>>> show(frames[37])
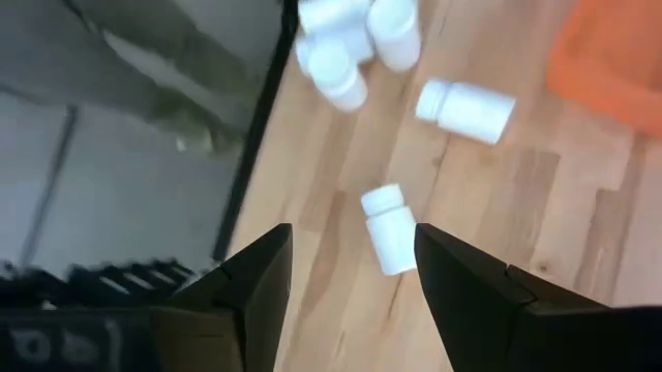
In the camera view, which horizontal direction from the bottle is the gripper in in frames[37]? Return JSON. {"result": "left"}
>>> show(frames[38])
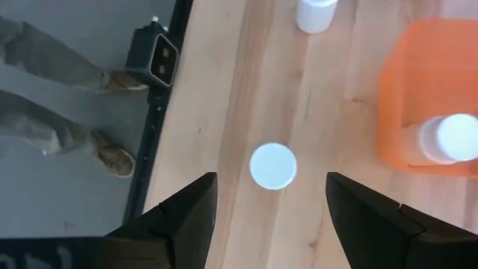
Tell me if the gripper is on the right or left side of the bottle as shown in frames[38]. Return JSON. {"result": "left"}
